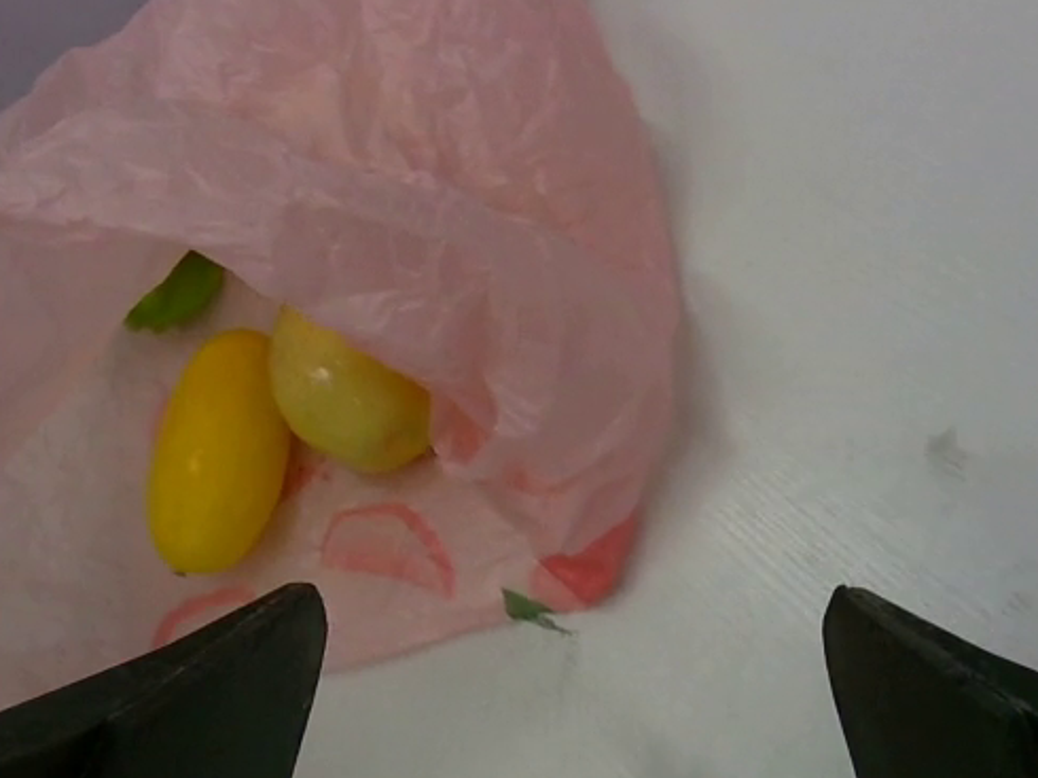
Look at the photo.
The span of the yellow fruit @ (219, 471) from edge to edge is 6.0 cm.
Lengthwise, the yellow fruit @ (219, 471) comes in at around 11.9 cm.
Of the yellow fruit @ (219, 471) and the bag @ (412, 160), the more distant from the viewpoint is the yellow fruit.
